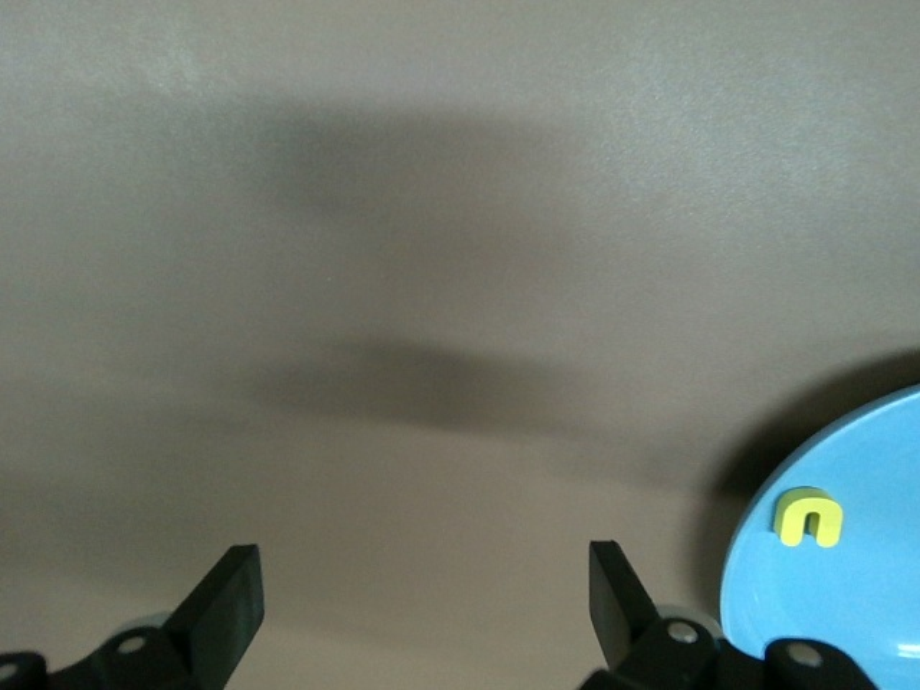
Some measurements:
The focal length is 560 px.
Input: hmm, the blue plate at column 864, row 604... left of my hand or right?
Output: right
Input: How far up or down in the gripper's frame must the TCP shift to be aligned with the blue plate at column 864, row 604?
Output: 6.5 cm down
